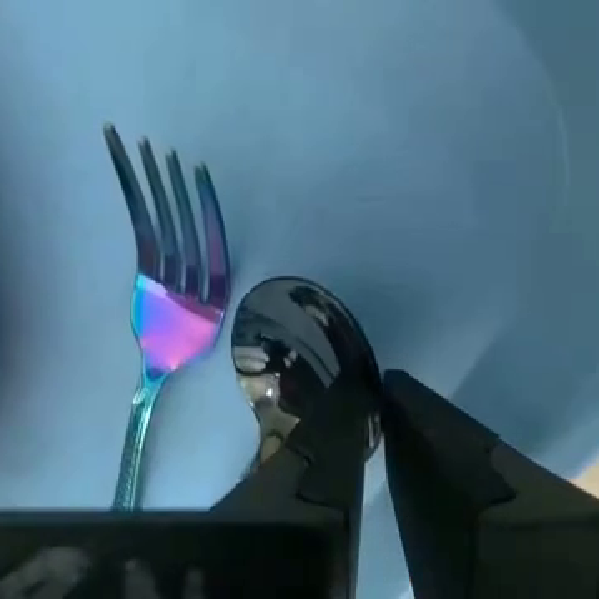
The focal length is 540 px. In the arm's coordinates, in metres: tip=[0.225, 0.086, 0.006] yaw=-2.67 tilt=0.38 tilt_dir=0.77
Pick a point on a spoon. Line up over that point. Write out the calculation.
Spoon: pixel (297, 356)
Spot straight below the gripper: (395, 363)
Offset right in the image: about -0.020 m
Offset up in the image: about 0.002 m
Image right, in the arm's axes = (cos(yaw), sin(yaw)) = (cos(-2.67), sin(-2.67)) = (-0.891, -0.454)
Image up, in the arm's axes = (-sin(yaw), cos(yaw)) = (0.454, -0.891)
Move = offset right * image right + offset up * image up = -0.020 * (-0.891, -0.454) + 0.002 * (0.454, -0.891) = (0.019, 0.007) m
New position = tip + move = (0.225, 0.086) + (0.019, 0.007) = (0.244, 0.093) m
Length of the move = sqrt(0.019^2 + 0.007^2) = 0.02025 m
Already lined up (within 0.02 m)? 0.02025 >= 0.02, so no
